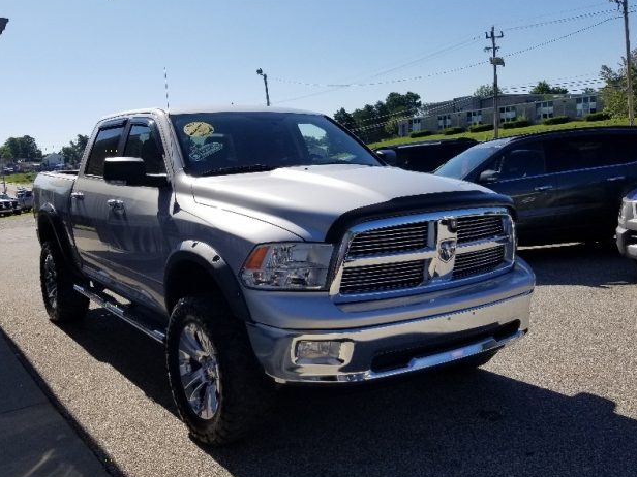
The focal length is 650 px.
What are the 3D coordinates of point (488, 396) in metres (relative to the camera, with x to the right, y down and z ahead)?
(1.11, 1.04, 4.22)

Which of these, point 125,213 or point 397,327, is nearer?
point 397,327

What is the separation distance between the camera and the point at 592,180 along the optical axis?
9.05 meters

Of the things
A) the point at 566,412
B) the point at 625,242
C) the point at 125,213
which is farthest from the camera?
the point at 625,242

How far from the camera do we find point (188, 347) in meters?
3.66

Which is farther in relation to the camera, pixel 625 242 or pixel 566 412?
pixel 625 242

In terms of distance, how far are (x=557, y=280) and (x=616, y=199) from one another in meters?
2.06

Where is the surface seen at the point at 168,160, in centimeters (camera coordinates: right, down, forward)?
(-100, -52, 430)

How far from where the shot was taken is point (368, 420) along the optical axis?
3946 mm

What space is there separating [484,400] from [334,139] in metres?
2.22

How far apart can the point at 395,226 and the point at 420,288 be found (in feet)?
1.16

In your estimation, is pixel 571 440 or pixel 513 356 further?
pixel 513 356

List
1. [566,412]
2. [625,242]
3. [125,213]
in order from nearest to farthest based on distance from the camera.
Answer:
[566,412], [125,213], [625,242]

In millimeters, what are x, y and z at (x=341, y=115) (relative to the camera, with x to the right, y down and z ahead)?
(2538, -13512, 71037)

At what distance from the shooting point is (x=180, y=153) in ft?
14.0

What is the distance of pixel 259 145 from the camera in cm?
458

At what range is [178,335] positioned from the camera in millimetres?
3717

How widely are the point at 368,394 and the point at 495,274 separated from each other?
1.30 meters

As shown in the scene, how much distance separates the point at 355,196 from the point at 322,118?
208 centimetres

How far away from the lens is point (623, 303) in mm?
6443

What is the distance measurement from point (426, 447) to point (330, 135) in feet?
8.27

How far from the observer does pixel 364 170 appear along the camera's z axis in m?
4.23

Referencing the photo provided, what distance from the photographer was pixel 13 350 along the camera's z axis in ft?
19.0
